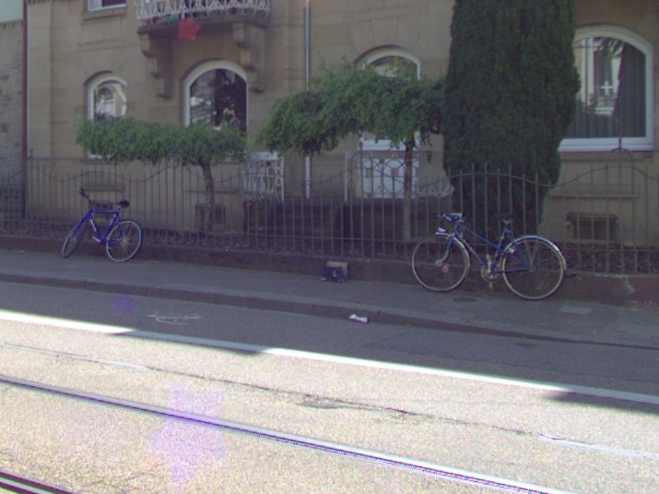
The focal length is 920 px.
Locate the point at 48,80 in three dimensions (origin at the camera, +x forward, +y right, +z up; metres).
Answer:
(22.32, -7.09, 4.06)

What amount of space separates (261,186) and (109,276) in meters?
7.25

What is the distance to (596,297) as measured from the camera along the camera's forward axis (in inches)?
430

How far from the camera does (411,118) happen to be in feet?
42.0

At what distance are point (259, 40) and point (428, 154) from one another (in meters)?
5.30

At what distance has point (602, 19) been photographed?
16.3 m

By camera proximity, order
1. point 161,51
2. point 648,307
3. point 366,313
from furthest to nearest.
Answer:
point 161,51, point 648,307, point 366,313

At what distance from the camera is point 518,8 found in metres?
11.6

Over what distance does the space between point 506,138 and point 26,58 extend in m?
15.3

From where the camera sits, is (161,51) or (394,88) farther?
(161,51)

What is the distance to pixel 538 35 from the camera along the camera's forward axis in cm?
1155

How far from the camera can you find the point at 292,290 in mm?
11324

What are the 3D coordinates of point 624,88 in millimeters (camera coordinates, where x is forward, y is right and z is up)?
(16822, 4922, 2691)

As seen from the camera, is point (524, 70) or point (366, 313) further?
point (524, 70)

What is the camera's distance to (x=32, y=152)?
892 inches

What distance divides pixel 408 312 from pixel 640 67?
8.65m

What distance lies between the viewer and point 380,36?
18419 mm

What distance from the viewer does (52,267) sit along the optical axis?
525 inches

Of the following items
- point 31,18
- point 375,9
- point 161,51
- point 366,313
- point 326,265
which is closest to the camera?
point 366,313

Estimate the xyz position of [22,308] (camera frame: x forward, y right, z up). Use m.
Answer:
(10.01, -3.43, -0.70)

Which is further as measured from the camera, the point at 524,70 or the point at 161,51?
the point at 161,51

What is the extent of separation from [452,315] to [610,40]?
28.5 feet

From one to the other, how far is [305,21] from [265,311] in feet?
33.0
